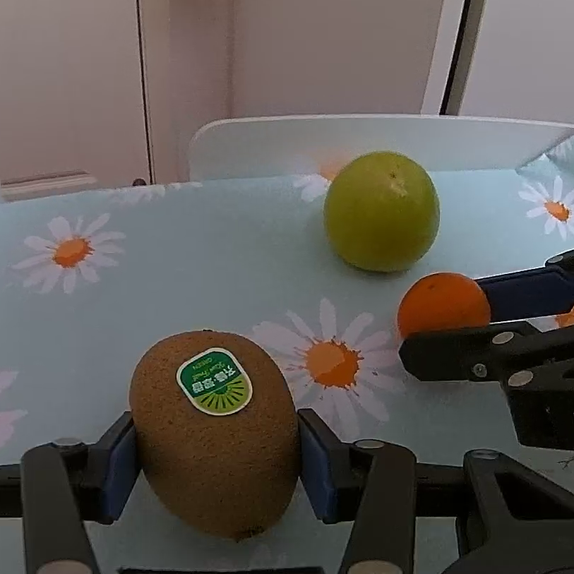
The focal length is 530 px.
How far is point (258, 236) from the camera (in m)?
0.26
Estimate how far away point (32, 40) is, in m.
0.96
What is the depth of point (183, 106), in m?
1.15
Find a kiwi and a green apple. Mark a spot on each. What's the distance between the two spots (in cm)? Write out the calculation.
Kiwi: at (224, 472), depth ≈ 12.6 cm
Green apple: at (381, 204), depth ≈ 21.0 cm
Gap in the image plane ≈ 10.6 cm
Depth gap = 21.0 - 12.6 = 8.4 cm
Straight-line distance = √(gap in the image plane² + depth gap²) = √(10.6² + 8.4²) = 13.5 cm
